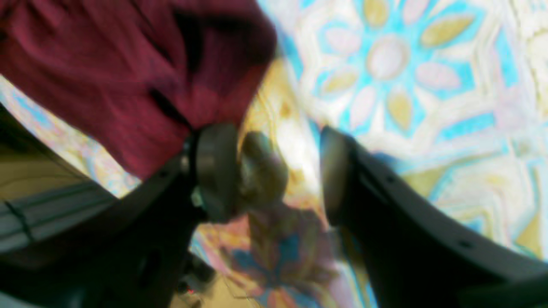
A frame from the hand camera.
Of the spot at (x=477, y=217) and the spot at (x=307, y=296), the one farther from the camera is the spot at (x=307, y=296).
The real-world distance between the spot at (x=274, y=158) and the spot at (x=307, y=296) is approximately 83 mm.
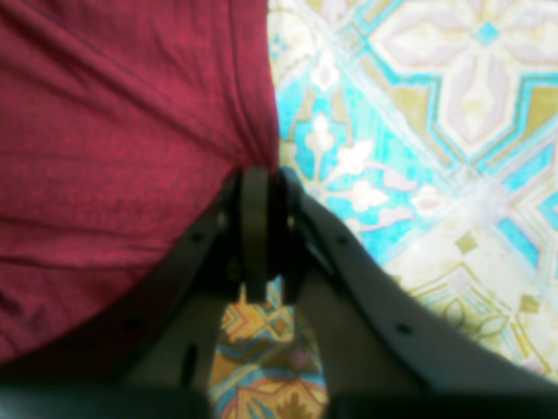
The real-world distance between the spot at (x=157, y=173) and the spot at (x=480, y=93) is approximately 139 mm.
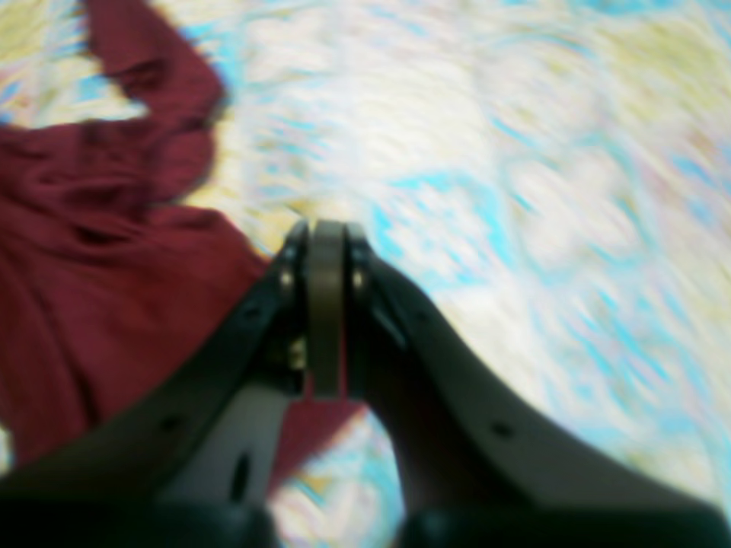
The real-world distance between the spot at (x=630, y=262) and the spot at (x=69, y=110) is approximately 440 mm.
